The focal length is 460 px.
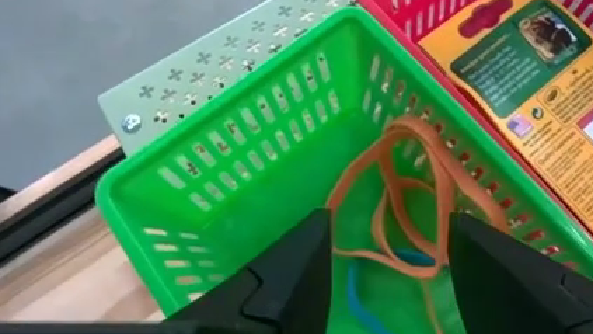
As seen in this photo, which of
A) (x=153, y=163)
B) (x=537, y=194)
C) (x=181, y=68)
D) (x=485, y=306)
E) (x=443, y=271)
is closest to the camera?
(x=485, y=306)

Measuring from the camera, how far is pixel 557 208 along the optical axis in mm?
132

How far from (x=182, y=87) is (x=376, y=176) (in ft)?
0.349

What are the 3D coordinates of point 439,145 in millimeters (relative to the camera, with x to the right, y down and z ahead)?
(52, -8, 159)

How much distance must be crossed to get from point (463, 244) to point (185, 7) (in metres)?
1.466

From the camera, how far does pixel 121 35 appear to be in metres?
1.406

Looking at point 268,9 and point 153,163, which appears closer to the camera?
point 153,163

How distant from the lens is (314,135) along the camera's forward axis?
8.12 inches

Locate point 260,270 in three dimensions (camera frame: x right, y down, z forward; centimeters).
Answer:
(-0.6, 1.7, 7.6)

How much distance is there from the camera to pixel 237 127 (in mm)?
175

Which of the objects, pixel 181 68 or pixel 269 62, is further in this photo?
pixel 181 68

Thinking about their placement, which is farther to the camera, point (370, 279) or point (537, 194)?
point (370, 279)

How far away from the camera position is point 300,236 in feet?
0.296

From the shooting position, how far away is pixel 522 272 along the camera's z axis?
0.069m

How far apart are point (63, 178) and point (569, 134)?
1.135 ft

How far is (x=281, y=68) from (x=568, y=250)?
4.50 inches

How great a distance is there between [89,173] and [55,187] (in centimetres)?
2.6

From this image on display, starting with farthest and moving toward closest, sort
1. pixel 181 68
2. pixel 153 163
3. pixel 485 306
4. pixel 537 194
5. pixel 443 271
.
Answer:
1. pixel 181 68
2. pixel 443 271
3. pixel 153 163
4. pixel 537 194
5. pixel 485 306

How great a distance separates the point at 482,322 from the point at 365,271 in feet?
0.358

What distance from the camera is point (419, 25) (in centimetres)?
20.0

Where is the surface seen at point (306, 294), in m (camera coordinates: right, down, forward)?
(0.002, 0.021, 0.075)

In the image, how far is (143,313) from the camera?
13.18 inches

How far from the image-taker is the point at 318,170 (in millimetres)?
205
